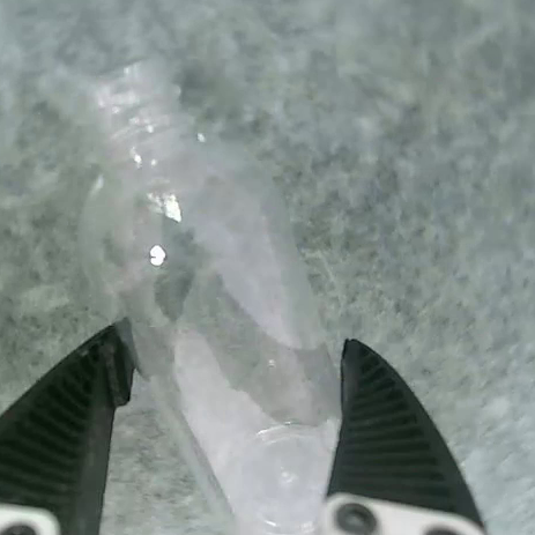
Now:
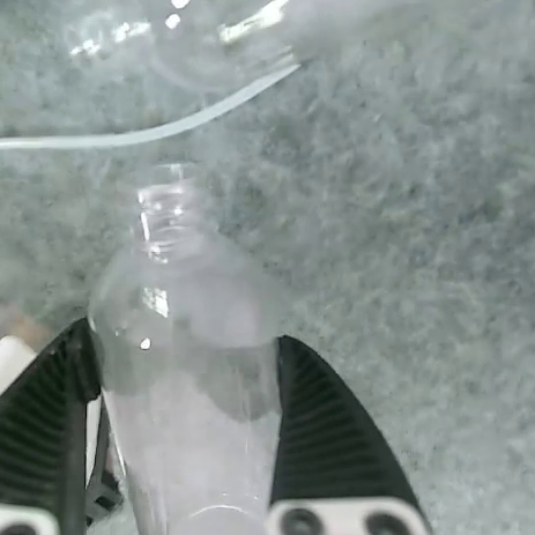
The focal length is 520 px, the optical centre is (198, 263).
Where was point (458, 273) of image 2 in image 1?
[310, 246]
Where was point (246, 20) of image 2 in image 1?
out of view
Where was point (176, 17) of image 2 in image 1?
out of view
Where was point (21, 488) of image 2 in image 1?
on the gripper
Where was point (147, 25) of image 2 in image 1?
out of view
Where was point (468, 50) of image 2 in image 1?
out of view
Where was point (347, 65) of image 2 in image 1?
out of view
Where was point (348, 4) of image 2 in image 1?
out of view
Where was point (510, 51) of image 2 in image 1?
out of view
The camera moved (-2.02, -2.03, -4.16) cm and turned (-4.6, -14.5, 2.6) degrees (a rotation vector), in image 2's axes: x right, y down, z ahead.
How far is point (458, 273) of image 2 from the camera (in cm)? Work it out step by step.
Same point in image 1: (310, 246)
Lens distortion: small
Corrected for the turn = (310, 246) rotated by (4.6, 14.5, -2.6) degrees = (458, 191)
Disparity in y = 191 − 273 = -82 px
Pixels from centre = 191 − 263 = -72 px
Depth = (focal length × move down − pixels from centre × move ahead) / disparity = (520 × (-2.03) − (-72) × (-4.16)) / (-82) = (-1055.6 − 299.52) / (-82) = -1355.12 / (-82) = 16.5 cm
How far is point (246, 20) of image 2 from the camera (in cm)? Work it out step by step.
Same point in image 1: out of view, so can't triangulate
Depth by eye ≈ 13.7 cm
